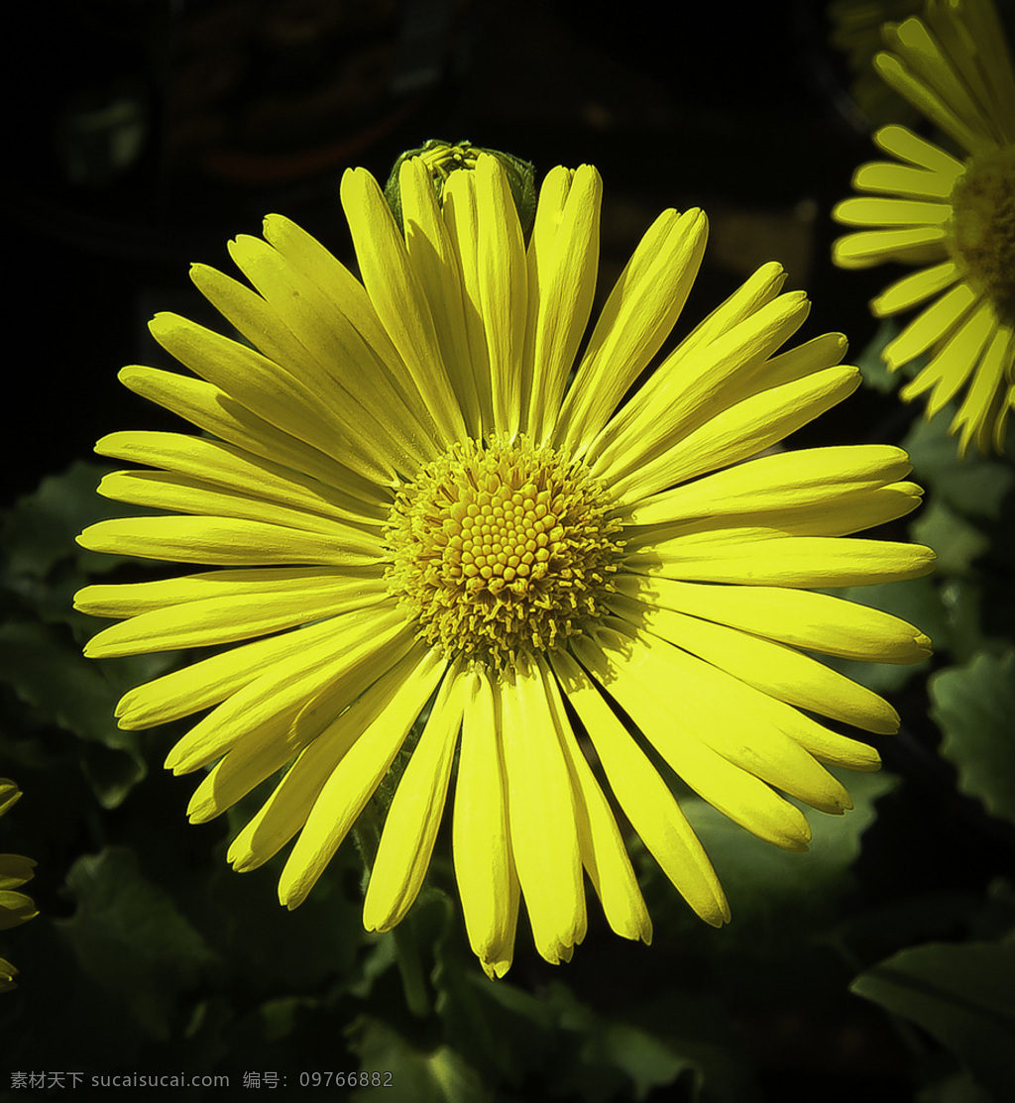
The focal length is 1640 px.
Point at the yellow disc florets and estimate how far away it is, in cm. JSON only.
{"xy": [502, 550], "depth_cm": 12.4}
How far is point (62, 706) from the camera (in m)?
0.127
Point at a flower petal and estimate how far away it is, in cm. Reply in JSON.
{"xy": [416, 811], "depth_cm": 10.7}
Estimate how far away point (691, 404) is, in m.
0.116
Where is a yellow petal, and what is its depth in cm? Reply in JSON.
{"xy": [788, 616], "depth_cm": 10.8}
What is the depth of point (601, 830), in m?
0.106
